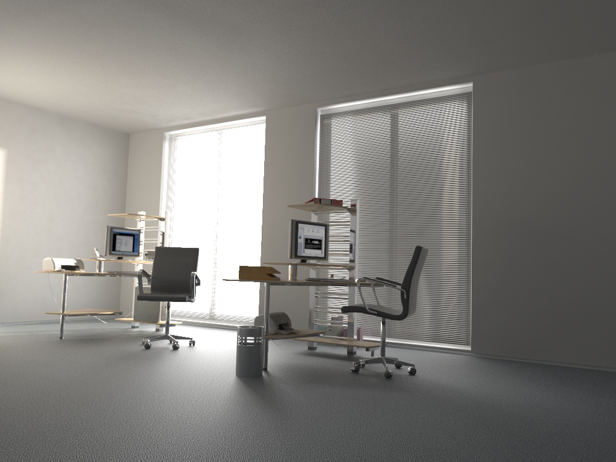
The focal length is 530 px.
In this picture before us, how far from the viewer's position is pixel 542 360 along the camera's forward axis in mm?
5172

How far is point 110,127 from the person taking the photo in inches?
331

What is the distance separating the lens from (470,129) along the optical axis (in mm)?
5823

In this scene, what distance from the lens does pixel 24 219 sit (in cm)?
728

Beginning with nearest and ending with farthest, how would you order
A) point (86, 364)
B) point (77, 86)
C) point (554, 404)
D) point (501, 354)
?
point (554, 404) < point (86, 364) < point (501, 354) < point (77, 86)

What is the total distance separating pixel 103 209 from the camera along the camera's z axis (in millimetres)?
8338

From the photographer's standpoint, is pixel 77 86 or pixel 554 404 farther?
pixel 77 86

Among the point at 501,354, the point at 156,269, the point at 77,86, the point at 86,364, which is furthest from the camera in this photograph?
the point at 77,86

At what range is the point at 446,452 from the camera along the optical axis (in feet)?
8.08

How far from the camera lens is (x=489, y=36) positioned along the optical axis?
483 centimetres

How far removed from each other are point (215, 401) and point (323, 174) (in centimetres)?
401

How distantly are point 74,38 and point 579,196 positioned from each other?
5105 millimetres

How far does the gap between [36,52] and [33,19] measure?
823 millimetres

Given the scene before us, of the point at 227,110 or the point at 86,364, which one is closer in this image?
the point at 86,364

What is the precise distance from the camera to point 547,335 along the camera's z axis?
5183 millimetres

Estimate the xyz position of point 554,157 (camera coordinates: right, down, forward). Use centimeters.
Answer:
(244, -73, 528)

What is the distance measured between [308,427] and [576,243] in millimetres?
3582

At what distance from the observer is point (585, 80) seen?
5.19 meters

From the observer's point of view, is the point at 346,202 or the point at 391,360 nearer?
the point at 391,360

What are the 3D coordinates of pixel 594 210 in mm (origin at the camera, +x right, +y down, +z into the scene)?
(2710, -191, 5054)

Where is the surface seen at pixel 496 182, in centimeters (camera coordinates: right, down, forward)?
(197, -50, 556)

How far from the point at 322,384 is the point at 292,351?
5.38ft

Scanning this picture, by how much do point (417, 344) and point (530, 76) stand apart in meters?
3.07
